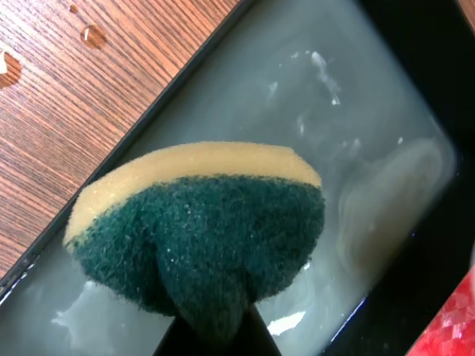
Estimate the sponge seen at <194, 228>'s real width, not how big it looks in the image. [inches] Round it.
Approximately 2 inches
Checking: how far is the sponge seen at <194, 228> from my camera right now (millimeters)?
Approximately 72 millimeters
